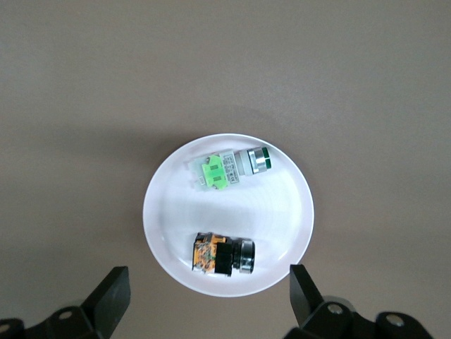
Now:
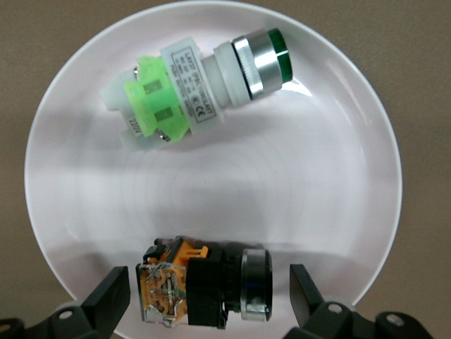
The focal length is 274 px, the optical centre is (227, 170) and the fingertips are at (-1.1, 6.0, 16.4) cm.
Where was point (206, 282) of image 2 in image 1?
[225, 253]
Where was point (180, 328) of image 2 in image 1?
[209, 274]
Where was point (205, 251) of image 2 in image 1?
[224, 239]
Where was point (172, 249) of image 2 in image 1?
[208, 237]
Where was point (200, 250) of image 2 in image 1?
[222, 239]
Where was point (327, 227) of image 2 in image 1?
[282, 234]
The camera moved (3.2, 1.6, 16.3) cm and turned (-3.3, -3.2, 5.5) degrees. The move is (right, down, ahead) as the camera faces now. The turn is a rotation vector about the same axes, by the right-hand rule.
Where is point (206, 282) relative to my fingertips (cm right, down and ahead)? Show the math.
Same point in image 1: (225, 253)
Lens distortion: small
Without the rotation = (225, 253) rotated by (3.3, 3.2, -5.5) degrees = (247, 235)
Shift in y = 235 - 282 = -47 px
Pixels from centre = 235 - 170 = 65 px
Depth = (focal length * move down - pixels from centre * move ahead) / shift = (274 * 1.6 - 65 * 16.3) / (-47) = (438.4 - 1059.5) / (-47) = -621.1 / (-47) = 13.2 cm
Right of the camera = (x - centre x) * depth / focal length = (206 - 227) * 13.2 / 274 = -1.0 cm
Down from the camera = (y - centre y) * depth / focal length = (282 - 170) * 13.2 / 274 = 5.4 cm
Offset = (right, down, depth) - fingertips = (-1.0, 5.4, 13.2) - (-1.1, 6.0, 16.4) = (0.1, -0.6, -3.2) cm
If I closed now, would that point be between the fingertips? maybe
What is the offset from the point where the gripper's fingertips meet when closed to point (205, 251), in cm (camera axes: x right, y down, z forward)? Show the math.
Same point in image 1: (224, 239)
Lens distortion: small
Without the rotation = (224, 239) rotated by (3.3, 3.2, -5.5) degrees = (245, 222)
Shift in x = 245 - 205 = 40 px
Pixels from centre = 245 - 227 = 18 px
Depth = (focal length * move right - pixels from centre * move ahead) / shift = (274 * 3.2 - 18 * 16.3) / 40 = (876.8 - 293.4) / 40 = 583.4 / 40 = 14.6 cm
Right of the camera = (x - centre x) * depth / focal length = (205 - 227) * 14.6 / 274 = -1.2 cm
Down from the camera = (y - centre y) * depth / focal length = (251 - 170) * 14.6 / 274 = 4.3 cm
Offset = (right, down, depth) - fingertips = (-1.2, 4.3, 14.6) - (-1.1, 6.0, 16.4) = (-0.1, -1.7, -1.8) cm
If I closed now, would that point be between the fingertips? no
